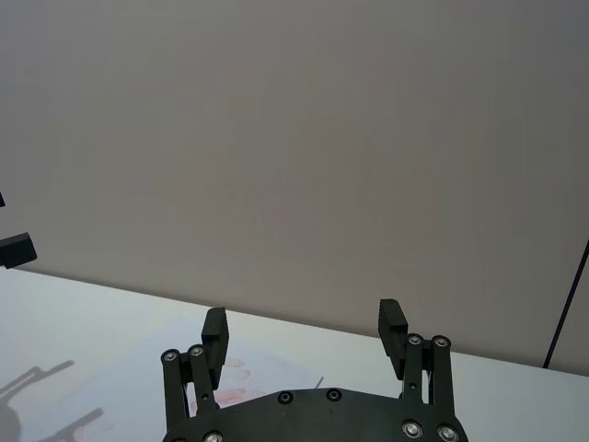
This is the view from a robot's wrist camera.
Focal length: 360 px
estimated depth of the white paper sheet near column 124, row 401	349mm
